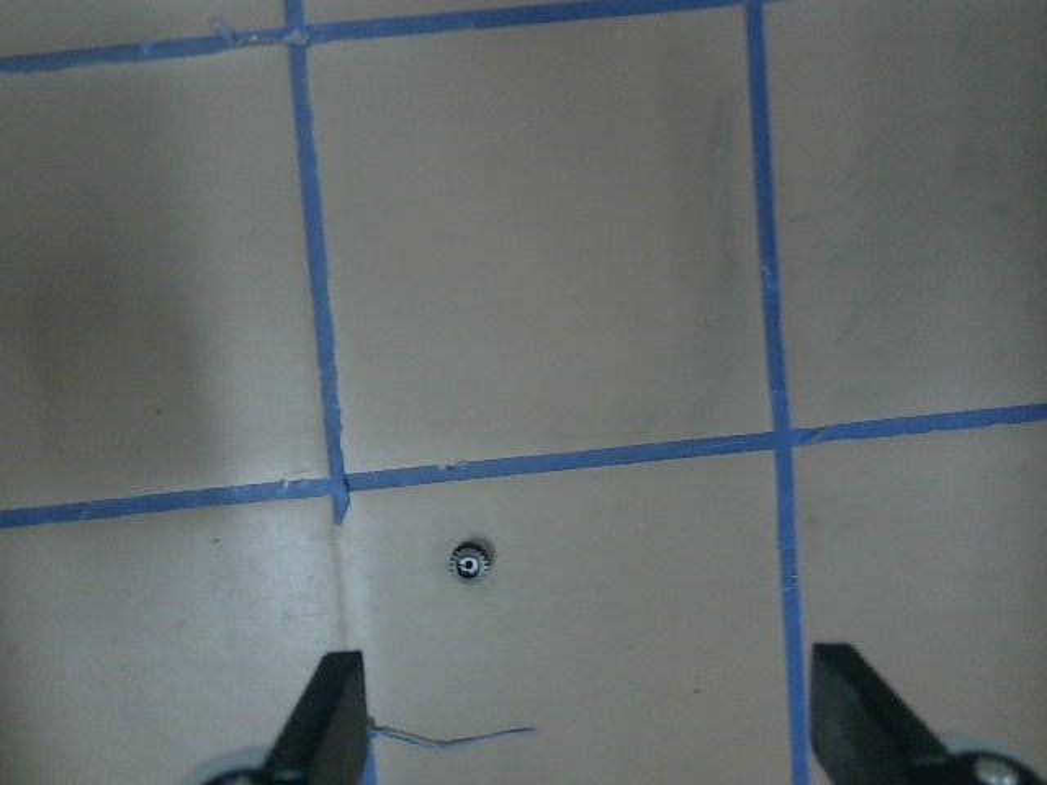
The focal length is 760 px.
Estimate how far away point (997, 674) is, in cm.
43.8
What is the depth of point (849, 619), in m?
0.43
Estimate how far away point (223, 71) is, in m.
0.40
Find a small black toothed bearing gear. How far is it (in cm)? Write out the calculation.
Position in the image: (470, 560)
Endpoints: (456, 575), (484, 547)
Apparent size = sqrt((484 - 456)**2 + (575 - 547)**2) = 40 px
True size ~ 2.2 cm
Depth = focal length * true size / apparent size = 760 * 2.2 / 40 = 41.8 cm
